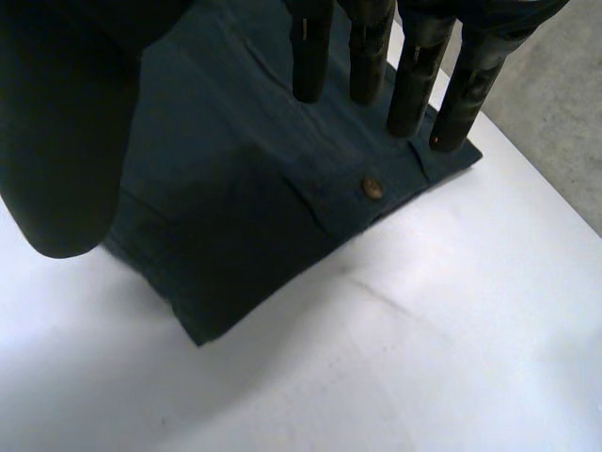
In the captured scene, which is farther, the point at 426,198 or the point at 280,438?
the point at 426,198

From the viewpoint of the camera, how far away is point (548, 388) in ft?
0.83

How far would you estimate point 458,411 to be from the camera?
0.666 feet

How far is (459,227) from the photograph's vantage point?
0.33 meters

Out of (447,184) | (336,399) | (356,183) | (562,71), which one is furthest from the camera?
(562,71)

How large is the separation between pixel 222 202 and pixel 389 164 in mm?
169

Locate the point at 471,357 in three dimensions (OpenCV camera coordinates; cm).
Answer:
(11.1, 8.5, 23.4)

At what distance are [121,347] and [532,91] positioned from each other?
674mm

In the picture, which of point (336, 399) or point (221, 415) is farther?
point (336, 399)

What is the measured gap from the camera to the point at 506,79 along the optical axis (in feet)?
1.99

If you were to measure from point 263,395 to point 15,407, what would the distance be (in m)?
0.09

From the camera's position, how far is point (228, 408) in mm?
146

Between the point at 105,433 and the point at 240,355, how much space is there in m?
0.06

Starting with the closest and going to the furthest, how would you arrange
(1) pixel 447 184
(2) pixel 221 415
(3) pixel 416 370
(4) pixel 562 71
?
(2) pixel 221 415 < (3) pixel 416 370 < (1) pixel 447 184 < (4) pixel 562 71

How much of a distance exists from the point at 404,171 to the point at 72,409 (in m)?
0.29

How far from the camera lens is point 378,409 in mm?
179

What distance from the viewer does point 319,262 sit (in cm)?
21.8

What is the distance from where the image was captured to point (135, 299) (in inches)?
6.05

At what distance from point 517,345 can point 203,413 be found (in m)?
0.23

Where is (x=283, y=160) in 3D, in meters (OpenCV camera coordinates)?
(-0.010, -0.042, 0.250)

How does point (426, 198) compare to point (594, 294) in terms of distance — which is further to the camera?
point (594, 294)

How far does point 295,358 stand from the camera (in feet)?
0.57

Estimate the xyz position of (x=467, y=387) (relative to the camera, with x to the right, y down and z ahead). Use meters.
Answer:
(0.100, 0.097, 0.217)
